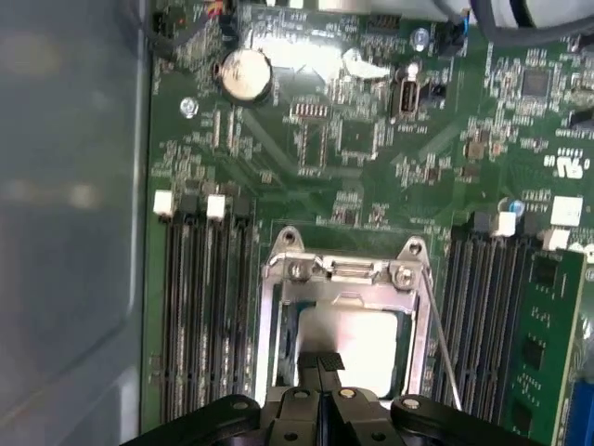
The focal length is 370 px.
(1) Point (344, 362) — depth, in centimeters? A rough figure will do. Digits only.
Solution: 16
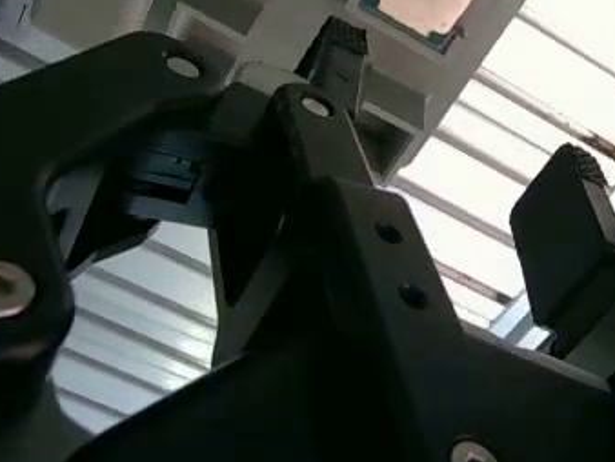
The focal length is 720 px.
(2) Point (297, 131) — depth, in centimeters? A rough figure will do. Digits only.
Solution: 11
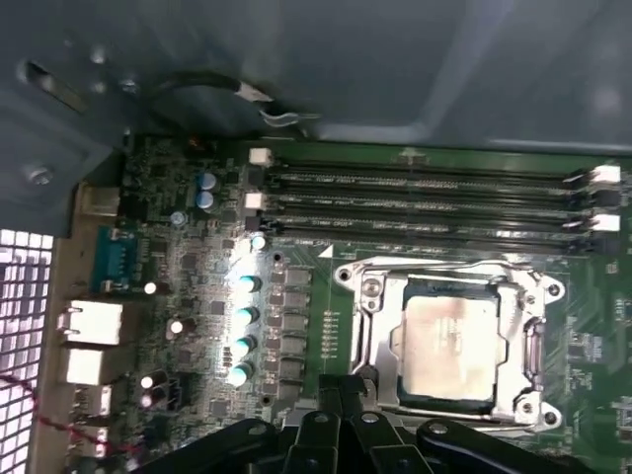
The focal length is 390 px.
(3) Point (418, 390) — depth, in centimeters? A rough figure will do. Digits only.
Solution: 17
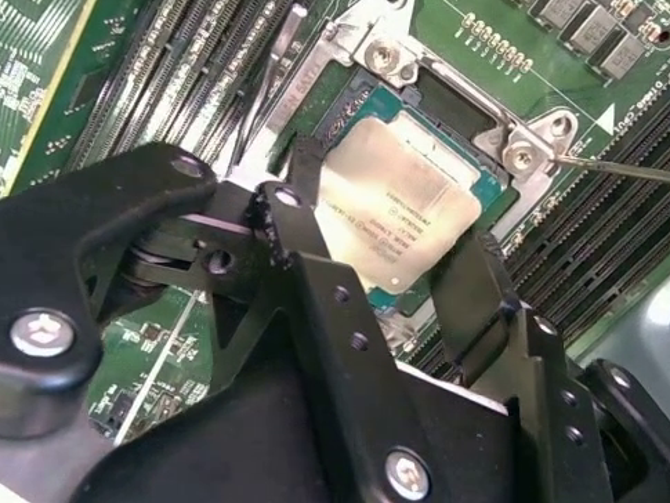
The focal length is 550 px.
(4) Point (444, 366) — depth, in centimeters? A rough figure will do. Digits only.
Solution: 19
